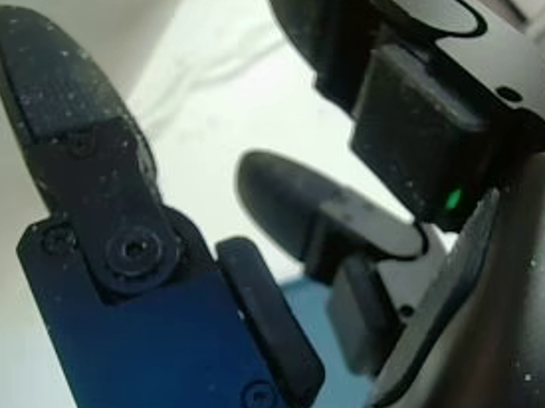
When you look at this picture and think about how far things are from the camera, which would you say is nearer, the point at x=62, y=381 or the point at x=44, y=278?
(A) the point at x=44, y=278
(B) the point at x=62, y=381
A

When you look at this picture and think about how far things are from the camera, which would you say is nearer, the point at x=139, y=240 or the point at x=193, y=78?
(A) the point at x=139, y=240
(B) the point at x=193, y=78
A

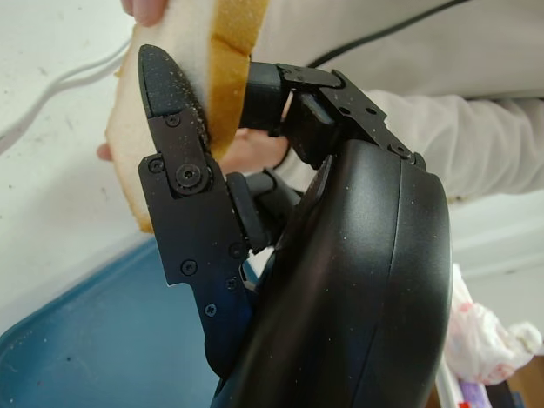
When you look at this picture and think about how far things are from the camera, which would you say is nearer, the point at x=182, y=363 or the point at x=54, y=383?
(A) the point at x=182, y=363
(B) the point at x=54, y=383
B

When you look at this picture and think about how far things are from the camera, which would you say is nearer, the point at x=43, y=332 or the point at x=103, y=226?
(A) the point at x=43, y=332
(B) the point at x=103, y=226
A

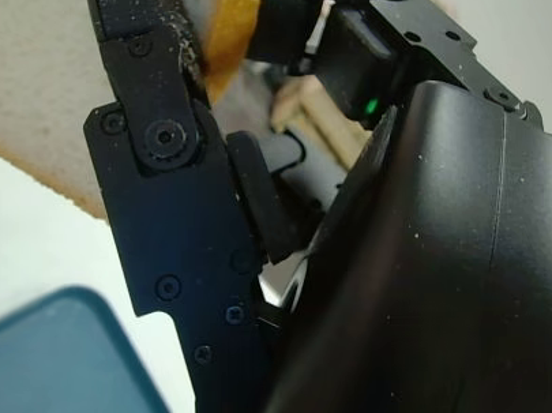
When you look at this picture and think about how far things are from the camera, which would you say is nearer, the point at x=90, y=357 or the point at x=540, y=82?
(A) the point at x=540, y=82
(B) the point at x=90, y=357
B

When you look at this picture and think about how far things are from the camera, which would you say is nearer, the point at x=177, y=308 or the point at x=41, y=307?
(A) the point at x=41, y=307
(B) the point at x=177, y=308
B

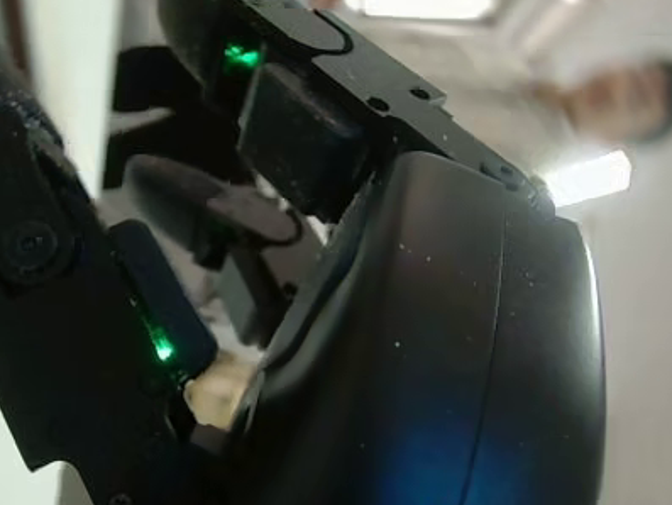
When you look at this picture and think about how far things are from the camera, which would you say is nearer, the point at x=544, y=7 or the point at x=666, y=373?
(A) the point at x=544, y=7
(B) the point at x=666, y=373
B

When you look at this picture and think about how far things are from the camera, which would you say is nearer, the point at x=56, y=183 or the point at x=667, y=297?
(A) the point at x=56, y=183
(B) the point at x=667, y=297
A

